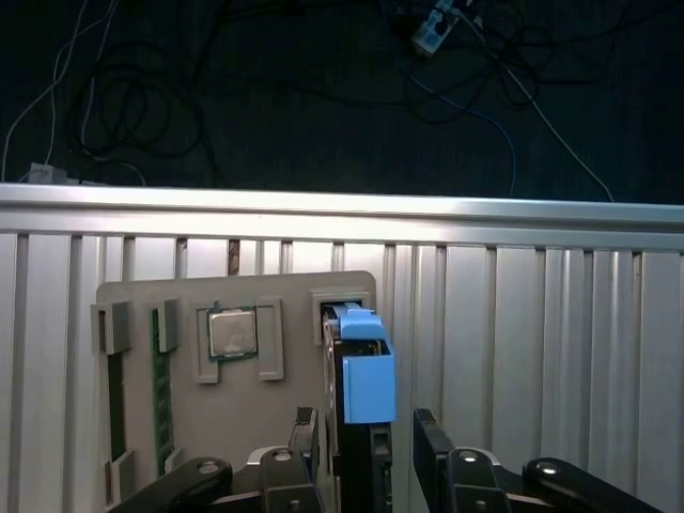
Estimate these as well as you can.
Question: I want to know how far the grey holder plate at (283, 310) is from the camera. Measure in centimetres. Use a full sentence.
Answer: The camera depth at the grey holder plate at (283, 310) is 31.4 centimeters.

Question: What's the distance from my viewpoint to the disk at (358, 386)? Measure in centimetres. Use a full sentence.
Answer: The disk at (358, 386) lies at roughly 16.5 centimeters from the camera.

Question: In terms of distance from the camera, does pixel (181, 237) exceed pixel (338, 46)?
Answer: no

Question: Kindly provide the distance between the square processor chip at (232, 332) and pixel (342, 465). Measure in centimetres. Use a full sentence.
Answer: Going straight from the square processor chip at (232, 332) to pixel (342, 465) covers 16.1 centimeters.

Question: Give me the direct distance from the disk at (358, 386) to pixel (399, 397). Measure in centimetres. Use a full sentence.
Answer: The straight-line distance between the disk at (358, 386) and pixel (399, 397) is 17.3 centimeters.

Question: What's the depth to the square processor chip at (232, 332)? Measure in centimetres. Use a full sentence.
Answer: The distance between the lens and the square processor chip at (232, 332) is 30.5 centimeters.

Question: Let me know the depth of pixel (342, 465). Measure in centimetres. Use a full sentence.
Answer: In this image, the depth of pixel (342, 465) is roughly 16.9 centimeters.

